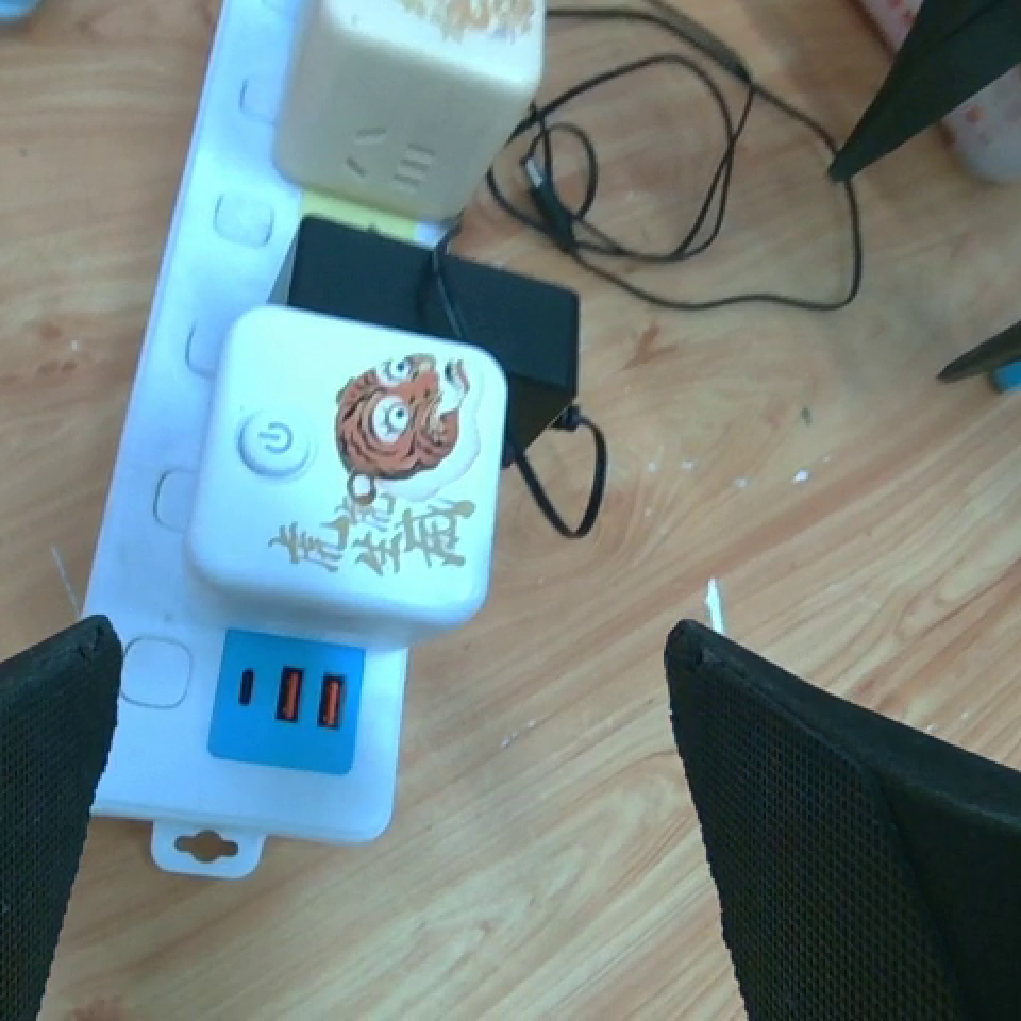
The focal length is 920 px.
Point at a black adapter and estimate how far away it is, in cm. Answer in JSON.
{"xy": [358, 277], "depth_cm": 20.4}
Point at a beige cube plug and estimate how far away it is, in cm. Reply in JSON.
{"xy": [415, 73], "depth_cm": 21.6}
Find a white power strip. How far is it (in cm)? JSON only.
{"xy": [171, 785], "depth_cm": 20.1}
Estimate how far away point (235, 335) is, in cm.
17.1
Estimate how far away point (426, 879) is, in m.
0.241
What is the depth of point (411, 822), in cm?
24.4
